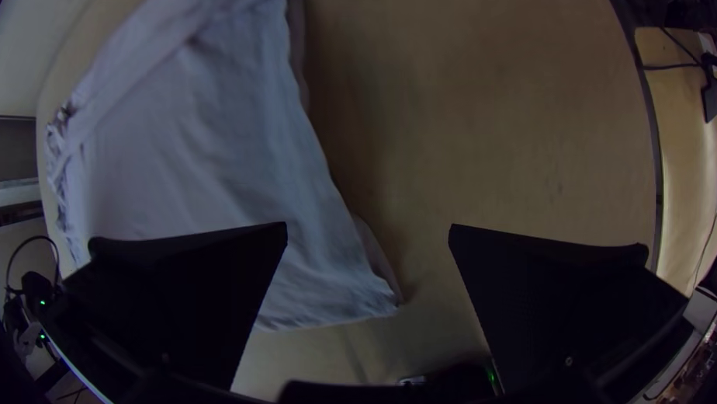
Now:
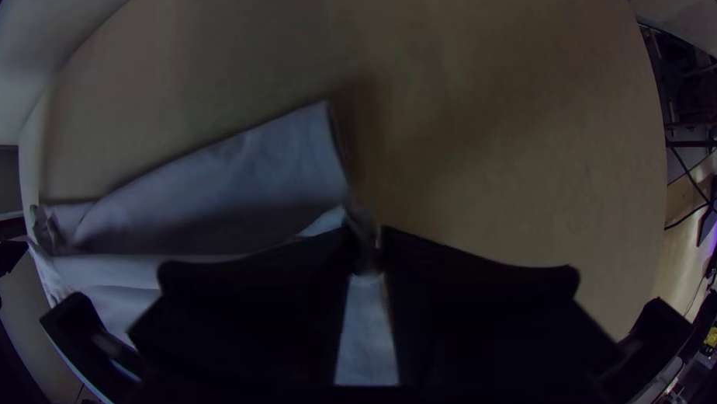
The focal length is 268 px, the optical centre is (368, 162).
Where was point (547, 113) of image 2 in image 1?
out of view
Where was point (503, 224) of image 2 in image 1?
out of view
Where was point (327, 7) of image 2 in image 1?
out of view
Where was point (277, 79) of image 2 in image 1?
out of view
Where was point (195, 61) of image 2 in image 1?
out of view
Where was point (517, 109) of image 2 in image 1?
out of view
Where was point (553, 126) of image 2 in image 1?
out of view
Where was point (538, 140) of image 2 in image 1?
out of view
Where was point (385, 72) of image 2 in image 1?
out of view
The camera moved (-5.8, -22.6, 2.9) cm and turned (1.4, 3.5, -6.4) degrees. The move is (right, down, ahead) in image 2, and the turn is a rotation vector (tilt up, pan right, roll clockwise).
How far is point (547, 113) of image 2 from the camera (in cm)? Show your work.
Match in image 1: out of view, so can't triangulate
Estimated depth ≈ 14.2 cm
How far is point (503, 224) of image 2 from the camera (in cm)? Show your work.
Match in image 1: out of view, so can't triangulate
Estimated depth ≈ 14.5 cm
